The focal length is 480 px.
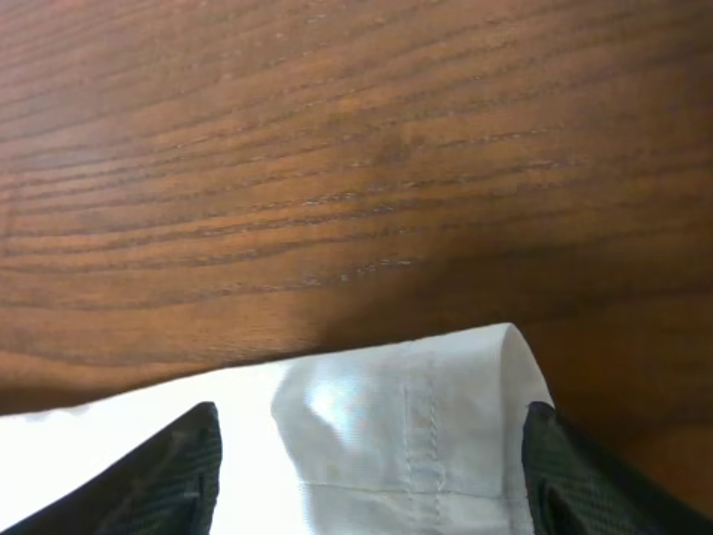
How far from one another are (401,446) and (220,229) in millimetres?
77

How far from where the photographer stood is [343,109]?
0.432 ft

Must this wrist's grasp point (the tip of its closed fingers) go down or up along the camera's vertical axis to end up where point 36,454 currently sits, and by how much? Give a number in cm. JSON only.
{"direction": "down", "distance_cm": 2.1}

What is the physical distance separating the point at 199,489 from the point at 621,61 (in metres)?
0.126

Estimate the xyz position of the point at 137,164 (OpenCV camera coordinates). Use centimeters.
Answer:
(-7.0, -3.3, 15.5)

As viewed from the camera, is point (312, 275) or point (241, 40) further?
point (241, 40)

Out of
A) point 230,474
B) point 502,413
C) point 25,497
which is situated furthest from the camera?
point 25,497

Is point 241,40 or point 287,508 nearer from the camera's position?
point 287,508

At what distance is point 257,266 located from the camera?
13.2cm

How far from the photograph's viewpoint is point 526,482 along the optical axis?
0.097 meters

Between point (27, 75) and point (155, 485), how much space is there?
0.182 metres

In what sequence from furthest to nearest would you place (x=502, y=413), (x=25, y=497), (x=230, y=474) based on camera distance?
1. (x=25, y=497)
2. (x=230, y=474)
3. (x=502, y=413)

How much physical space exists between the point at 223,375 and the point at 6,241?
4.09 inches

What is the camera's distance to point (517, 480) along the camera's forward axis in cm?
9.9

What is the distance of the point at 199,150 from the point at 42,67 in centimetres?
8.8

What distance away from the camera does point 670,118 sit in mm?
102

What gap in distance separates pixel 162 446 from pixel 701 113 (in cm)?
12.3

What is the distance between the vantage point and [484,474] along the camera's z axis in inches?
3.92

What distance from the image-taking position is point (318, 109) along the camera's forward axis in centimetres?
13.5

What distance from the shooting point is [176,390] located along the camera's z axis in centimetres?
13.3

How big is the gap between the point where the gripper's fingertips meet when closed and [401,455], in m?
0.014

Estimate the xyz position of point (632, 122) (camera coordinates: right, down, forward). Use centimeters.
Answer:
(6.1, -3.2, 10.5)

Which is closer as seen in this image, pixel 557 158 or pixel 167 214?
pixel 557 158

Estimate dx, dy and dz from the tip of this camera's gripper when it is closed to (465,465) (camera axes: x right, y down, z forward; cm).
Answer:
(2.1, 0.7, 0.6)

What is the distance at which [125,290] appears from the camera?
0.147 metres

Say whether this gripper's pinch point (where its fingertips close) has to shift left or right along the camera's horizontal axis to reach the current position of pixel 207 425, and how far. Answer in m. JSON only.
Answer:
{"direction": "left", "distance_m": 0.030}

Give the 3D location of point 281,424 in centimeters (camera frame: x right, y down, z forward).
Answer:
(-1.8, 3.8, 11.8)
